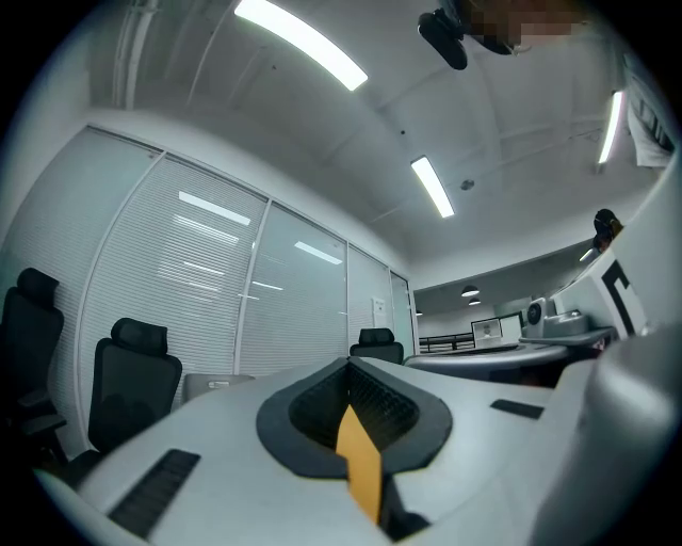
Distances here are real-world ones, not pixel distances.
Input: Tell me the distance between the spot at (441, 162) and the spot at (352, 194).
Output: roughly 162 centimeters
Input: Let me know whether the spot at (441, 162) is farther from the camera than 160 centimeters.
Output: yes
Input: Distance of the spot at (372, 175) from camera < 300 centimeters?
Output: yes
Input: Is it the spot at (467, 265) or the spot at (438, 197) that's farther from the camera?
Output: The spot at (467, 265) is further away.
